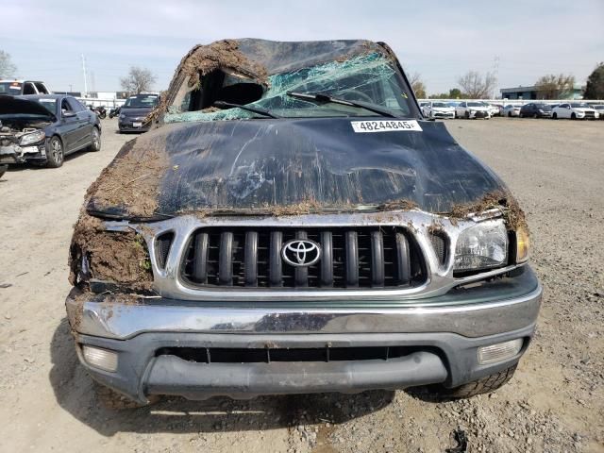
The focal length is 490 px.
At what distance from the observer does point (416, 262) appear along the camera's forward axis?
206 centimetres

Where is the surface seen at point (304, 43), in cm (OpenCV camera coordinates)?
(2, -154, 408)

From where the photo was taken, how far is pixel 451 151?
275 cm

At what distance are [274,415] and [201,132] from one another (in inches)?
67.0

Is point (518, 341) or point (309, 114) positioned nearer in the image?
point (518, 341)

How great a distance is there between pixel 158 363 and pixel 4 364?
180 centimetres

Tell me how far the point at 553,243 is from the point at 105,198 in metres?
4.94

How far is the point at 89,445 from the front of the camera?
8.02 feet

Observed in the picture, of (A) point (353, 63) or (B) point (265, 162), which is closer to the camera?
(B) point (265, 162)

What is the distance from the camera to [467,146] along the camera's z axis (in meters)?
17.4

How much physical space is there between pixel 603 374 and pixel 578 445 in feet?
2.51

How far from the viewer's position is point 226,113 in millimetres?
3322

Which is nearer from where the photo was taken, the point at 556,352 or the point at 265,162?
the point at 265,162

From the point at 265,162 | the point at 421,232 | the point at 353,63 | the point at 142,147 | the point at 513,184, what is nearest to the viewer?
the point at 421,232

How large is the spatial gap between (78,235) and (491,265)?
1837mm

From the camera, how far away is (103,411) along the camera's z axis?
2703 millimetres

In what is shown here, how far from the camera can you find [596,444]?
2.38m

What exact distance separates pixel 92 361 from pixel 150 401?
30 cm

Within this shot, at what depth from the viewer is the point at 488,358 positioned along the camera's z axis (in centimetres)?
212

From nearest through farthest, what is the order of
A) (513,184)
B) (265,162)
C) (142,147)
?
(265,162) → (142,147) → (513,184)

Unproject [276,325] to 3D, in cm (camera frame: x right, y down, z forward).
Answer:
(-10, 39, 192)

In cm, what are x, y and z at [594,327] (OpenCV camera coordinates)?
(211, 73, 351)

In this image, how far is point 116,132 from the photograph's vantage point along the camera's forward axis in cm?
2183
